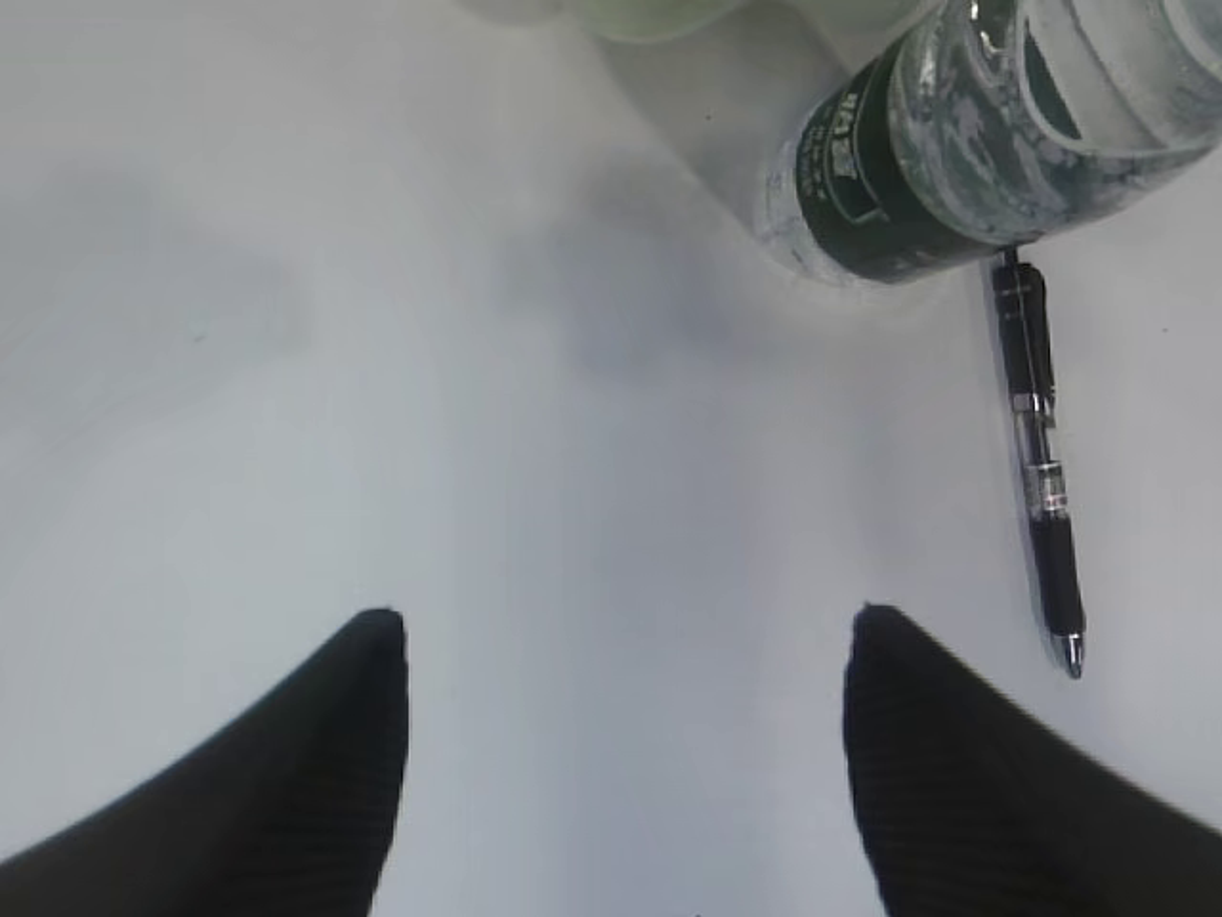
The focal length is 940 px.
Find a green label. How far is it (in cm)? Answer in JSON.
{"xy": [863, 214], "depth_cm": 24.2}
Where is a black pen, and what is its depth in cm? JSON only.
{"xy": [1020, 291], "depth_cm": 30.6}
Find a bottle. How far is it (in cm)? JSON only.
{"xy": [1012, 123], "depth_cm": 18.6}
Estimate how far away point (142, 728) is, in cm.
25.3
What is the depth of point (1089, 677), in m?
0.319
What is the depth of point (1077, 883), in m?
0.065
